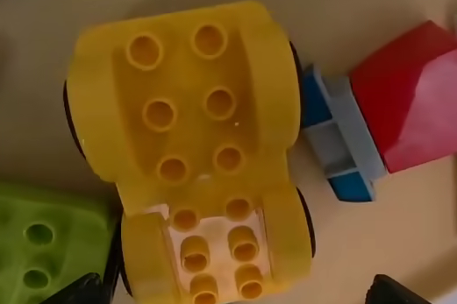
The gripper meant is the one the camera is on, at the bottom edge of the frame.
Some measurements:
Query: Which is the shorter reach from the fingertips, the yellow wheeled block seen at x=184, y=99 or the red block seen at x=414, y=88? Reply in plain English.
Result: My pick is the yellow wheeled block.
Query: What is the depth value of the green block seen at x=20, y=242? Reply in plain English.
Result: Maybe 10.1 centimeters.
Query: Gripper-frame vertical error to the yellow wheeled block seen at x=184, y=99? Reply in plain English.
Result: Move 5.0 centimeters up.
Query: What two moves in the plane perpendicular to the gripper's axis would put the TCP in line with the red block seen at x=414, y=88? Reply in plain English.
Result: Go 5.1 centimeters right and 5.1 centimeters up.
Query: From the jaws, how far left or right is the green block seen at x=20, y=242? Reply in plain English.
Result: About 6.4 centimeters left.
